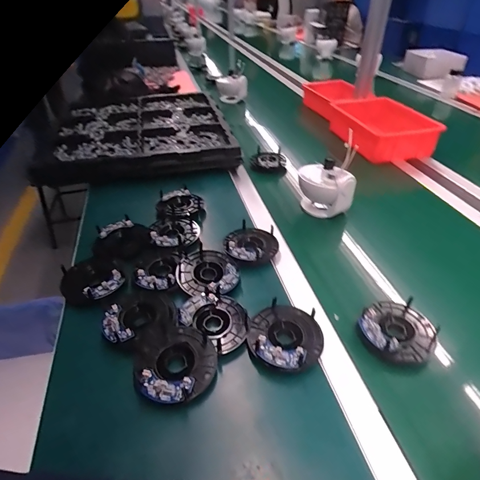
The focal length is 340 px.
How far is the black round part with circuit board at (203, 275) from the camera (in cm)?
56.5
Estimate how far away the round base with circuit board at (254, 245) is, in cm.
63.0
